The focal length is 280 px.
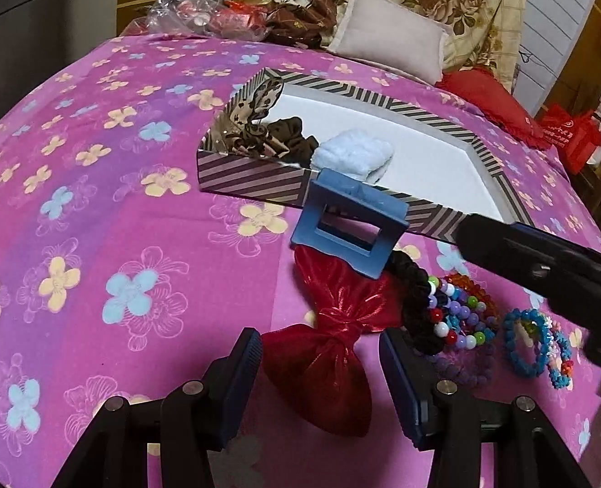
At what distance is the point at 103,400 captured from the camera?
0.105 metres

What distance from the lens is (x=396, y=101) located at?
34.0 centimetres

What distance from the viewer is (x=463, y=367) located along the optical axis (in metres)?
0.152

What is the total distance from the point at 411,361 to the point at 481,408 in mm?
30

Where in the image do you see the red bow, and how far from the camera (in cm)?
[326,356], 13.0 cm

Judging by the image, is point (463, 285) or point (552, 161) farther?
point (552, 161)

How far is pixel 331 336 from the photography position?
0.137 m

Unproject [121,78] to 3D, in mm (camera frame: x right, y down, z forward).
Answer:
(-322, -297, 354)

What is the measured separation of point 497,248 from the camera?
82 millimetres

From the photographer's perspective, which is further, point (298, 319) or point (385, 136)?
point (385, 136)

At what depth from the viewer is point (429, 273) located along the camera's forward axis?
20.1 centimetres

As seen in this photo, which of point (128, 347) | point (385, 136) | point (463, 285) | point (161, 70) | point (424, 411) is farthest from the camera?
point (161, 70)

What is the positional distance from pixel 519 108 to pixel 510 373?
0.895 m

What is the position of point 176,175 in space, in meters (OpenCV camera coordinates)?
(-0.106, -0.059, 0.217)

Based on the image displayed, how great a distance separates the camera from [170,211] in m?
0.192

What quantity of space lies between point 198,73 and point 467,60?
1.021 meters

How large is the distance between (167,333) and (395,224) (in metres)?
0.149

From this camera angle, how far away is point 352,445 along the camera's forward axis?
0.383 feet
